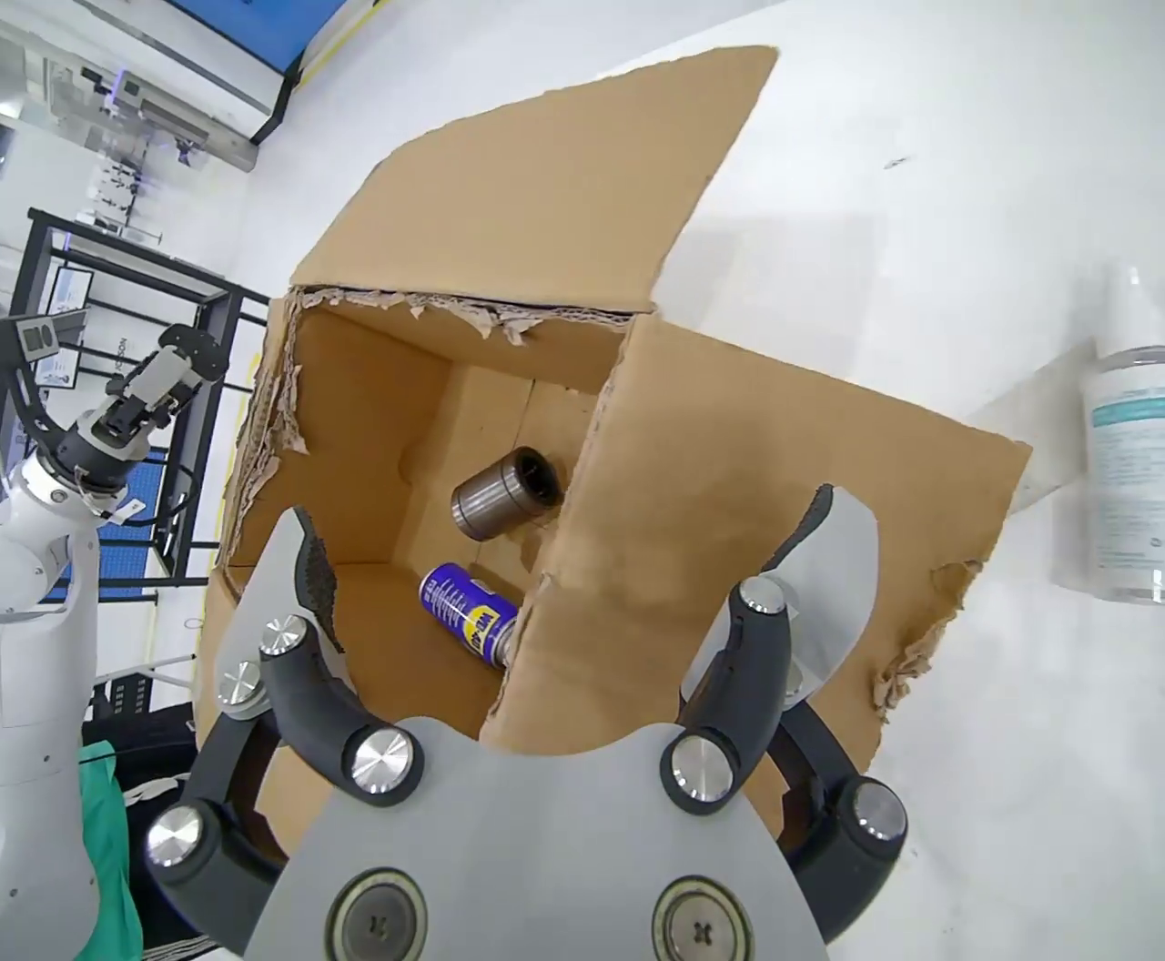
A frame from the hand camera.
The span of the cylinder from edge to edge is 4.9cm.
Checking the box against the cylinder, the farther from the camera turns out to be the box.
In the real world, the longest dimension of the cylinder is about 8.6cm.
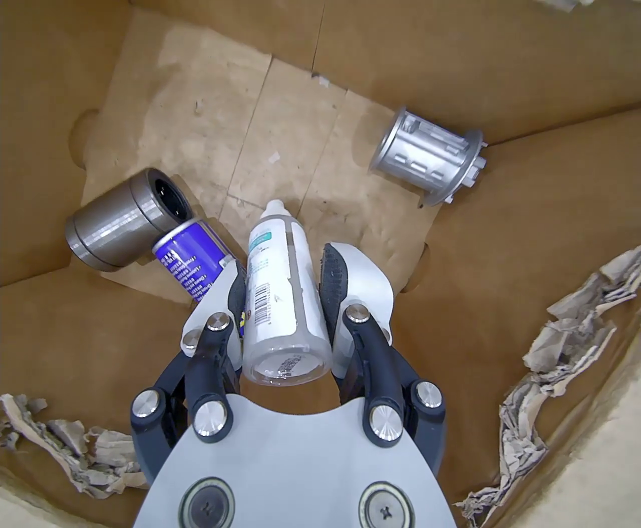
The span of the white squeeze bottle from edge to edge is 3.1cm.
Checking the blue can against the white squeeze bottle, the farther from the camera turns out to be the blue can.
In the real world, the longest dimension of the white squeeze bottle is about 9.4cm.
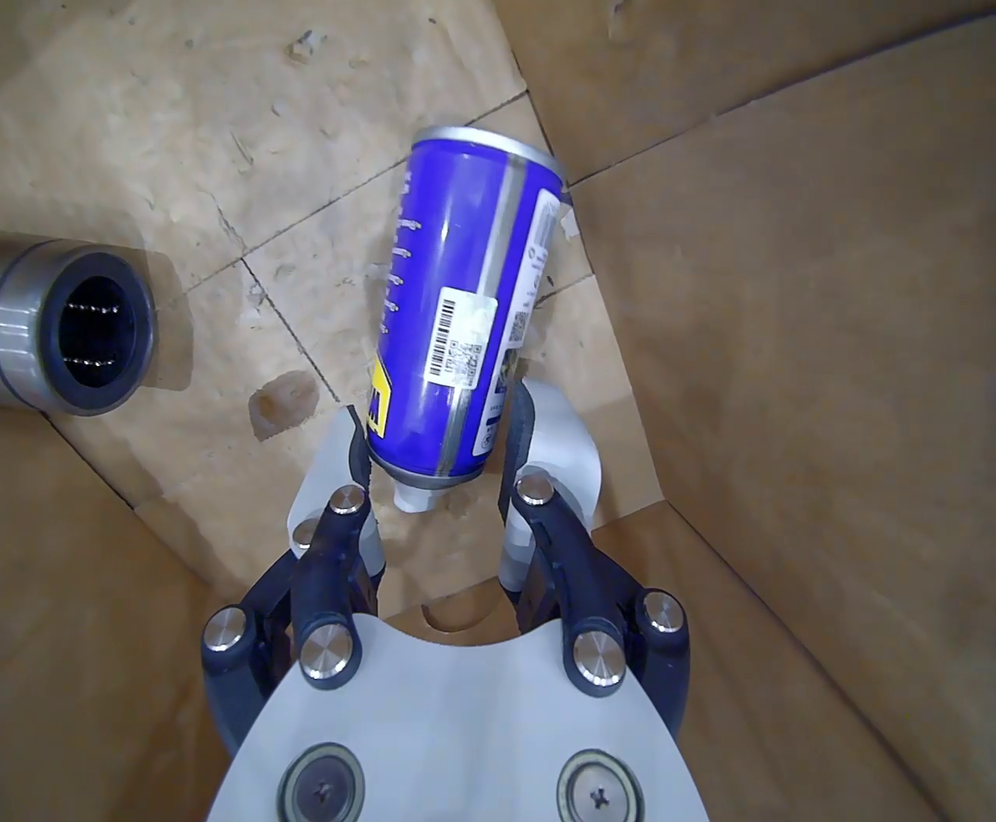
The span of the blue spray can from edge to edge is 4.0cm.
In the real world, the longest dimension of the blue spray can is about 10.6cm.
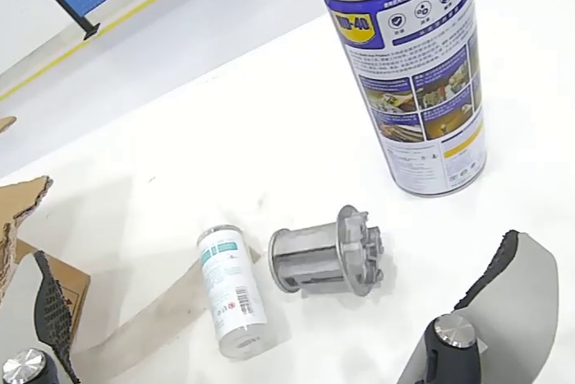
The span of the small white bottle from edge to edge is 3.7cm.
In the real world, the longest dimension of the small white bottle is about 10.1cm.
